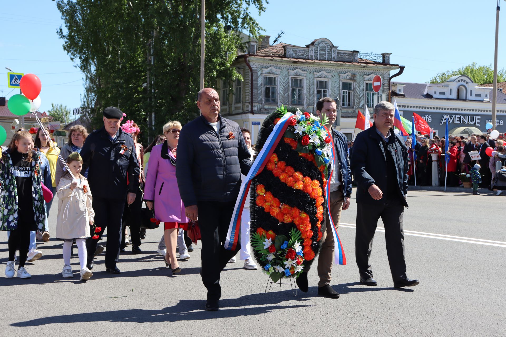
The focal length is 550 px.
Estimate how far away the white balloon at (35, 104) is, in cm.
797.3
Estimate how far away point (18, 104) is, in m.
7.562
